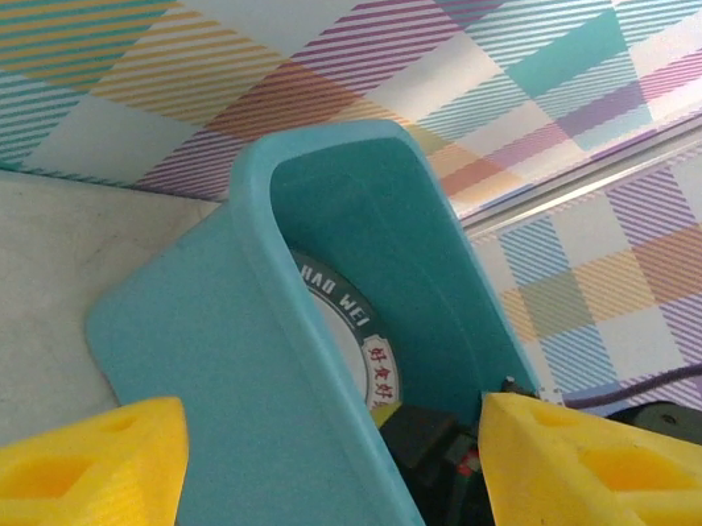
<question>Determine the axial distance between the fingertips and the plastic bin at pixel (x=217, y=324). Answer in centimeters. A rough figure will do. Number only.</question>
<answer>14</answer>
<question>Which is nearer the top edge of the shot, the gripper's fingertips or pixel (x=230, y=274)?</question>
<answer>Pixel (x=230, y=274)</answer>
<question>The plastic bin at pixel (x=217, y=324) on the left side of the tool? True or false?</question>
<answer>True</answer>
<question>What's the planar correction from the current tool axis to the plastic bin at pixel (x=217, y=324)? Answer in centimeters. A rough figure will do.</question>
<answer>5 to the left and 8 down</answer>
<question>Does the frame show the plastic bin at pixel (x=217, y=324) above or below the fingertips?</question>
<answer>Above</answer>
